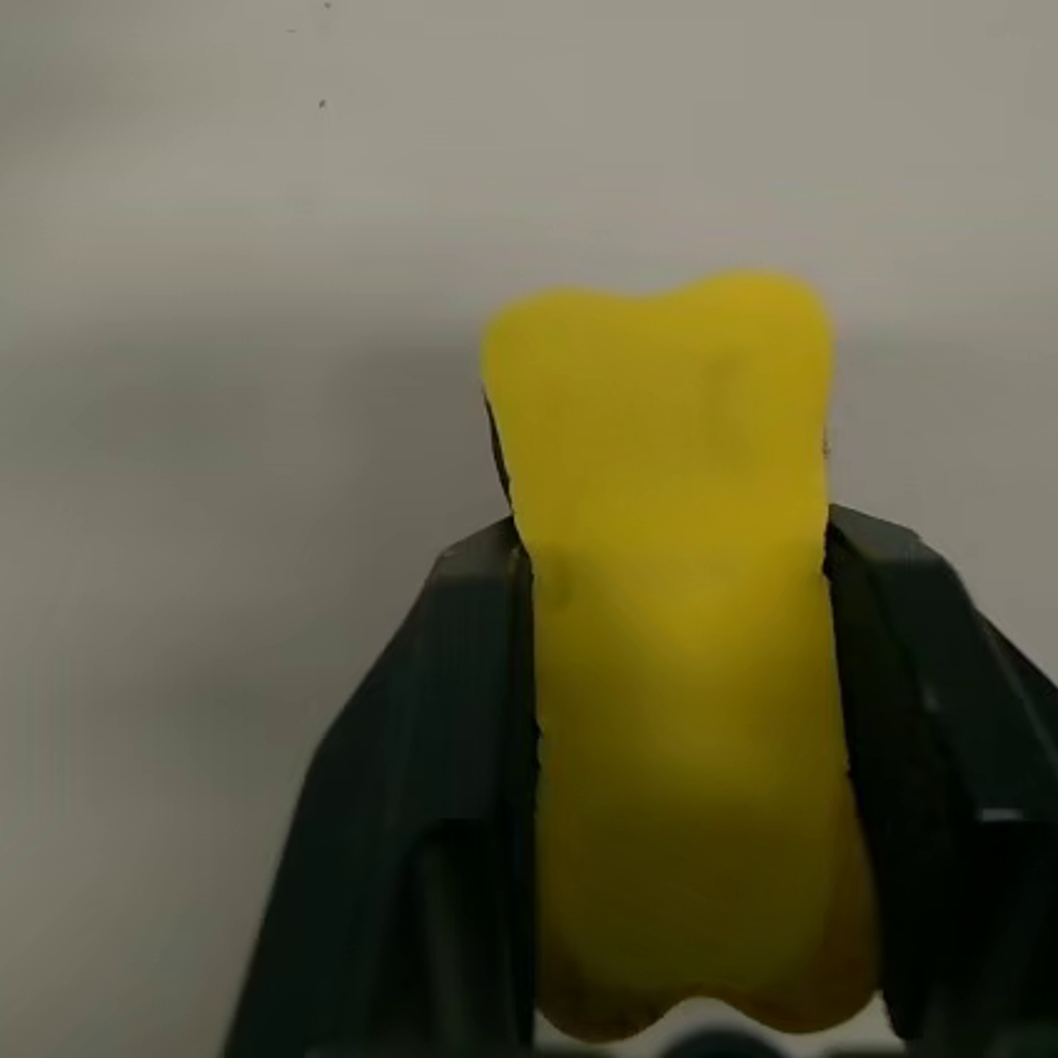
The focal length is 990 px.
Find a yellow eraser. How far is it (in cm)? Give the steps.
Position in the image: (682, 660)
Edge pixels: (650, 295), (716, 996)
Size in pixels = √((716 - 650)² + (996 - 295)²) = 704 px
Actual size ≈ 6.1 cm
Distance from the camera = focal length × actual size / size in pixels = 990 × 6.1 / 704 = 8.6 cm
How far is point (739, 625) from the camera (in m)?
0.083
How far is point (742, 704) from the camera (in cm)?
8.0
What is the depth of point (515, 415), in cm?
9.3
